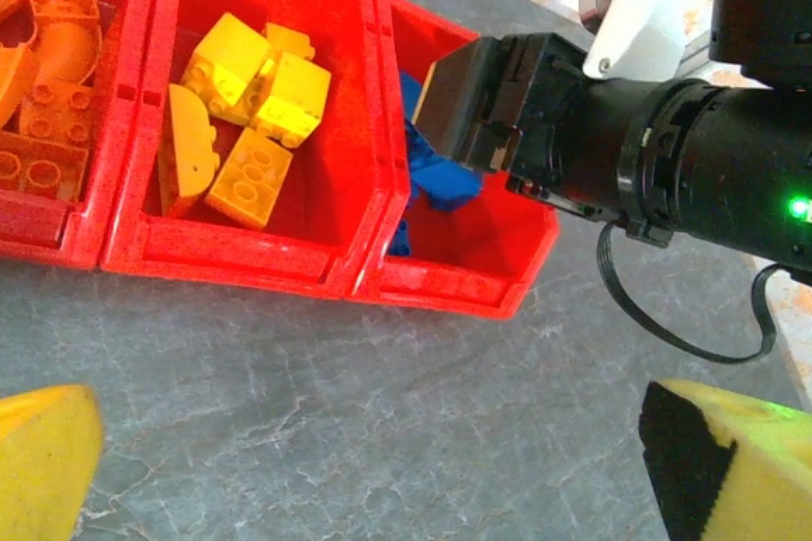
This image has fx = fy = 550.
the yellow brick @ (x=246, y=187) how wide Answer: Roughly 3.1 cm.
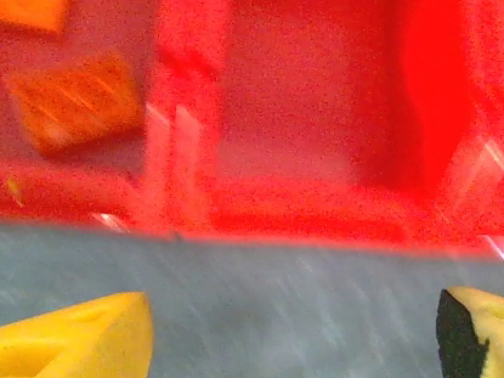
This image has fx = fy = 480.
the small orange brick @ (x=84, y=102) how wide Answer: Roughly 3.4 cm.
